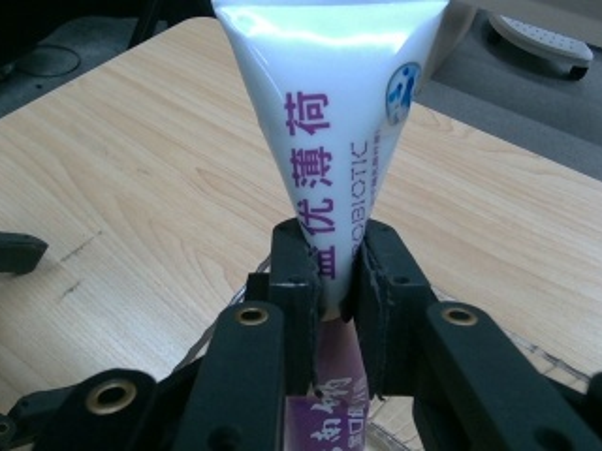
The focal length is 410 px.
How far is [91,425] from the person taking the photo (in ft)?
0.166

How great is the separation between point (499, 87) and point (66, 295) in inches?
61.63

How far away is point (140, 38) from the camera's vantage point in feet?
3.954

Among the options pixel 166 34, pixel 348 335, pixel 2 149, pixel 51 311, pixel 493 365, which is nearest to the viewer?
pixel 493 365

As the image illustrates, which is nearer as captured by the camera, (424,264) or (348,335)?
(348,335)

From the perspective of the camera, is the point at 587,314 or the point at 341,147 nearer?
the point at 341,147

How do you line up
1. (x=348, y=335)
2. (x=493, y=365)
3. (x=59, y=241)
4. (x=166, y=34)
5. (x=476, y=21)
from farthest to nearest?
(x=476, y=21), (x=166, y=34), (x=59, y=241), (x=348, y=335), (x=493, y=365)

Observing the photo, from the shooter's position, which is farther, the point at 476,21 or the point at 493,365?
the point at 476,21

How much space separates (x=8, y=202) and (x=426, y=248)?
280 mm

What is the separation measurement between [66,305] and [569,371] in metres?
0.286

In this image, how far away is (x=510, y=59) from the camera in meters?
1.570

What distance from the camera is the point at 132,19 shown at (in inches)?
60.19

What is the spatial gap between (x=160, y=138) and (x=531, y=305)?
0.931ft

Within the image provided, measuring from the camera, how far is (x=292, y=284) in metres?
0.075

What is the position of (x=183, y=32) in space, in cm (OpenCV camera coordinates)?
(-12.0, -19.6, 41.2)

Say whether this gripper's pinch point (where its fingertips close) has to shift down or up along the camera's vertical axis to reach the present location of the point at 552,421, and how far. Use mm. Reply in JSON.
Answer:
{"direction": "down", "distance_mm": 17}

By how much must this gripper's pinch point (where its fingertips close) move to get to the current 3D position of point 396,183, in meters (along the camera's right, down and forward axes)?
(0.064, -0.038, 0.196)

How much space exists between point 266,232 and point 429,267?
109 millimetres

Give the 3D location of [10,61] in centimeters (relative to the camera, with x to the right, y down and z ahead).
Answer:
(-89.9, -51.0, 123.9)

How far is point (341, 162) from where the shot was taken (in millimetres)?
77

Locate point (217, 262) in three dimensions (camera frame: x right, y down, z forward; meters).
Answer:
(-0.052, 0.023, 0.254)

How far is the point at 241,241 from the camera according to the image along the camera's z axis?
0.264m

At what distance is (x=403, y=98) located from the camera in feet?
0.240

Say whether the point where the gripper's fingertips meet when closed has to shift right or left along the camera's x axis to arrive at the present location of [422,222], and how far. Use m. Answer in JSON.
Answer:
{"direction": "right", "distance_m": 0.078}

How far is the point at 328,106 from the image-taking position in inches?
2.78

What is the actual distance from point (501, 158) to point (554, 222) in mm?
67

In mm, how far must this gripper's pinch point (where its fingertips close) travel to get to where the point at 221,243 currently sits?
161
